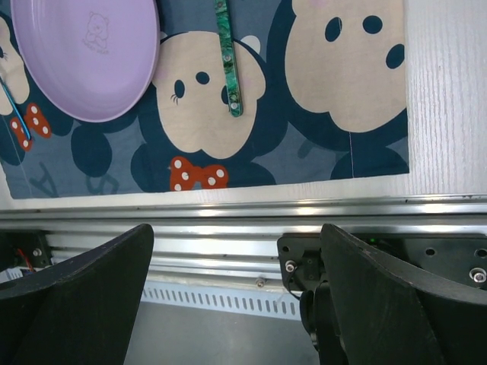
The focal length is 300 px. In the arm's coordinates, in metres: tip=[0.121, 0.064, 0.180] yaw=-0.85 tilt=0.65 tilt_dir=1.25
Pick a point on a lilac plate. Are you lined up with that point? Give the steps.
Lilac plate: pixel (88, 51)
Going straight down, the gripper lands at: (298, 155)
Error right in the picture ≈ -0.255 m
Error up in the picture ≈ 0.103 m
Picture right, in the arm's axes = (cos(yaw), sin(yaw)) = (cos(-0.85), sin(-0.85)) = (0.660, -0.751)
Picture up, in the arm's axes = (-sin(yaw), cos(yaw)) = (0.751, 0.660)
Move = error right × picture right + error up × picture up = -0.255 × (0.660, -0.751) + 0.103 × (0.751, 0.660) = (-0.091, 0.259) m
New position = tip + move = (0.121, 0.064) + (-0.091, 0.259) = (0.030, 0.323) m
Distance to move = √((-0.091)² + 0.259²) = 0.275 m
Lined up (within 0.02 m)? 0.275 ≥ 0.02, so no
